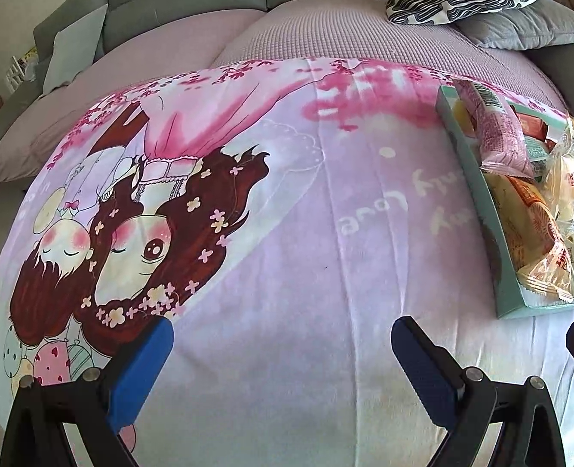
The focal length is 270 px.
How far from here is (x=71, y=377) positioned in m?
0.139

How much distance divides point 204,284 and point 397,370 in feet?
0.438

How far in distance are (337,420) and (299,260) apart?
0.332ft

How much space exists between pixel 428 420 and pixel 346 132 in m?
0.229

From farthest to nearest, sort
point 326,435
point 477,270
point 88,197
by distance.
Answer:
point 88,197 → point 477,270 → point 326,435

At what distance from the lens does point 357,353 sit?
0.135 metres

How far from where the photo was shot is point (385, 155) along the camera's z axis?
20.2 centimetres

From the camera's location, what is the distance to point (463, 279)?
0.474 ft

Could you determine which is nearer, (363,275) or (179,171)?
(363,275)

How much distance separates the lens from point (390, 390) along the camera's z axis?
0.121 metres

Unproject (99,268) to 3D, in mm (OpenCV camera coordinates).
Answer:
(-167, 30, 191)

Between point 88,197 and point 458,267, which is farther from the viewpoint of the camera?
point 88,197

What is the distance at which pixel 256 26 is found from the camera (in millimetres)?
445

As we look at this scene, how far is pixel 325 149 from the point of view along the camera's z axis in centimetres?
21.3

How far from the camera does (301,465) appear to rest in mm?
105

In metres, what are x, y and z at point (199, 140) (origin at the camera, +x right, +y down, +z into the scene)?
(-0.087, -0.094, 0.243)

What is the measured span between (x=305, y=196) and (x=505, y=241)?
144mm
